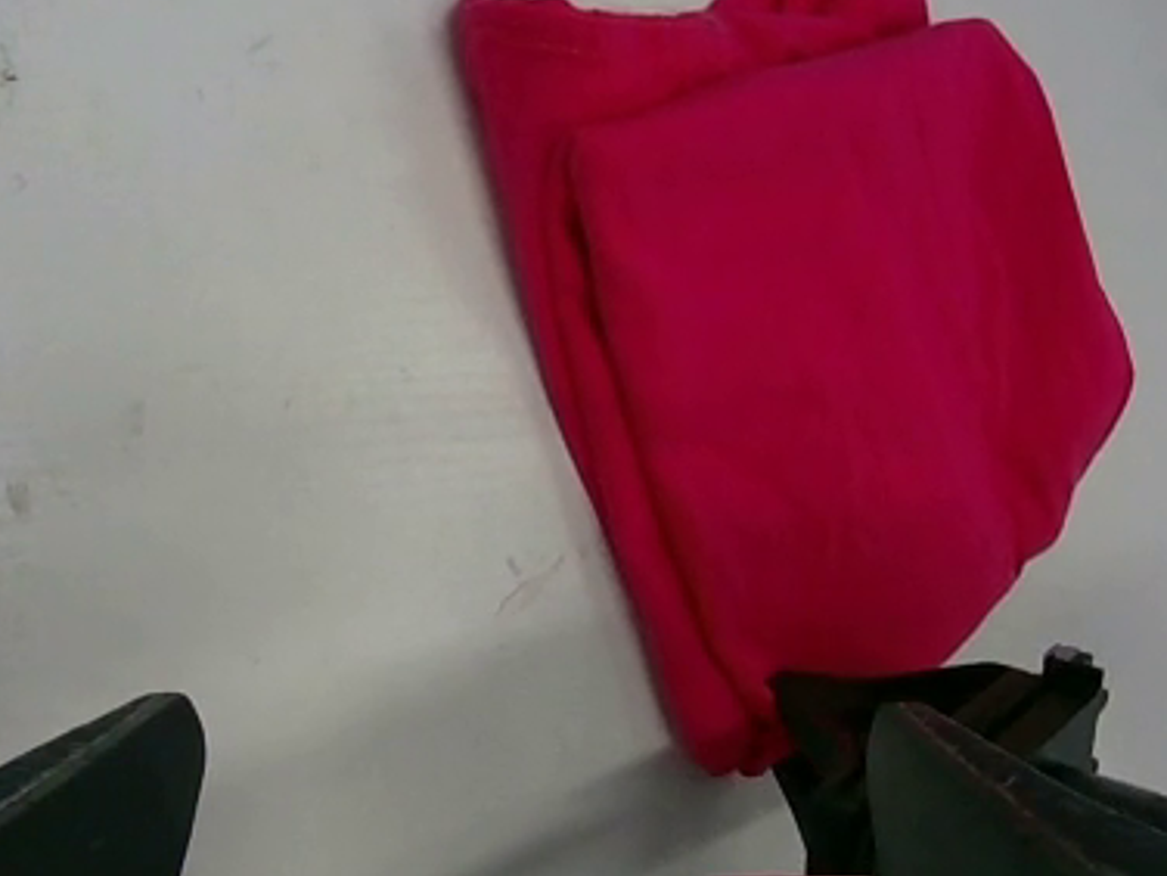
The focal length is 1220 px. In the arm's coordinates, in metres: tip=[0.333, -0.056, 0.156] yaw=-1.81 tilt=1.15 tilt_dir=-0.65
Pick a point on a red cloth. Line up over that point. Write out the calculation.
Red cloth: at (827, 333)
Where the gripper would land: (110, 720)
Offset right in the picture ≈ 0.196 m
Offset up in the picture ≈ 0.116 m
Picture right, in the arm's axes = (cos(yaw), sin(yaw)) = (cos(-1.81), sin(-1.81)) = (-0.237, -0.972)
Picture up, in the arm's axes = (-sin(yaw), cos(yaw)) = (0.972, -0.237)
Move = offset right * picture right + offset up * picture up = 0.196 * (-0.237, -0.972) + 0.116 * (0.972, -0.237) = (0.066, -0.218) m
Target = tip + move = (0.333, -0.056) + (0.066, -0.218) = (0.399, -0.274) m
Distance to move = sqrt(0.066^2 + (-0.218)^2) = 0.228 m
Lined up to begin with (within 0.02 m)? 0.228 >= 0.02, so no
